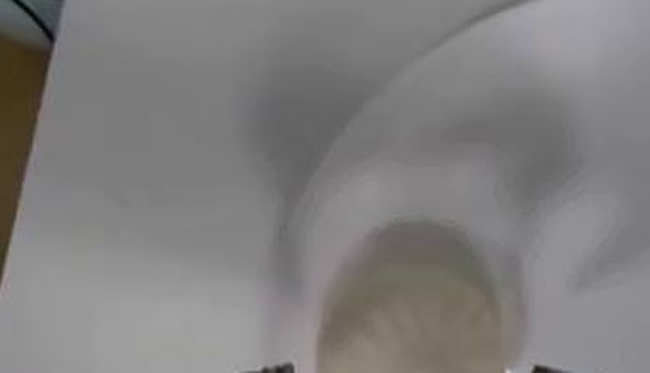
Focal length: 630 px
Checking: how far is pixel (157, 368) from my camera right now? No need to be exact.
29 centimeters
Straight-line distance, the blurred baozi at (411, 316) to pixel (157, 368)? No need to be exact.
12 centimeters
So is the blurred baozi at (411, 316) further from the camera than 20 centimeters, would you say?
Yes
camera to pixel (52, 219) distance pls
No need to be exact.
30 centimeters
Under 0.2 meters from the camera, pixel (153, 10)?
No
